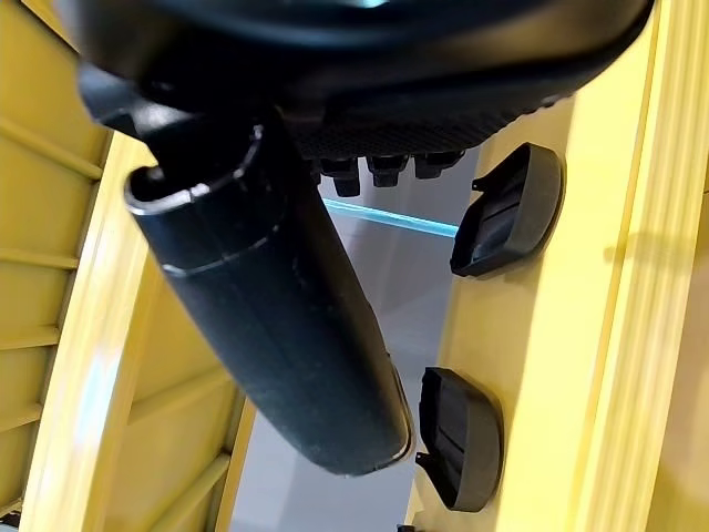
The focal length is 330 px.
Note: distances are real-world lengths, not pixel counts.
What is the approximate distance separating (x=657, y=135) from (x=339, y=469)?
34.0cm

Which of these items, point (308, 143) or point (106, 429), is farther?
point (106, 429)

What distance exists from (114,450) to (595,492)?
0.355m

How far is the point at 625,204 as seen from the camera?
0.866 feet

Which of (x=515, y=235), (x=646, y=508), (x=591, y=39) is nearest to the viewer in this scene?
(x=591, y=39)

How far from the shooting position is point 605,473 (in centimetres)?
22.8

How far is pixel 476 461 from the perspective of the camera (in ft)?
1.103

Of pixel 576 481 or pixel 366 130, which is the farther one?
pixel 576 481

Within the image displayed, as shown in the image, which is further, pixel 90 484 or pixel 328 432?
pixel 90 484

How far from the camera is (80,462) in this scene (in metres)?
0.247

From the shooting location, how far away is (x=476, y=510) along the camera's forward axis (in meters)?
0.344

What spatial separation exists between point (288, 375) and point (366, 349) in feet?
0.054

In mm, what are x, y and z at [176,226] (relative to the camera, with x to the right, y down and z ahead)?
(-26, -7, 49)

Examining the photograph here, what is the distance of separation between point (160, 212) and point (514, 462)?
0.392 meters

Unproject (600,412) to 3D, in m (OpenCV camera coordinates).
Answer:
(0.179, 0.099, 0.240)

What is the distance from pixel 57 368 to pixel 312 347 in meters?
0.300

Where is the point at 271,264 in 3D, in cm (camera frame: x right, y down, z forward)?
(-1.3, -0.2, 5.3)

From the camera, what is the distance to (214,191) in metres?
0.047

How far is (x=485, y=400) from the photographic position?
14.97 inches

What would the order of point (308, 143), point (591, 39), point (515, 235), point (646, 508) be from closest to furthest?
point (591, 39) < point (308, 143) < point (646, 508) < point (515, 235)

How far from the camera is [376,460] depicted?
3.42 inches

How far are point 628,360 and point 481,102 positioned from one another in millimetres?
268

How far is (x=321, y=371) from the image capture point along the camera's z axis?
66 mm
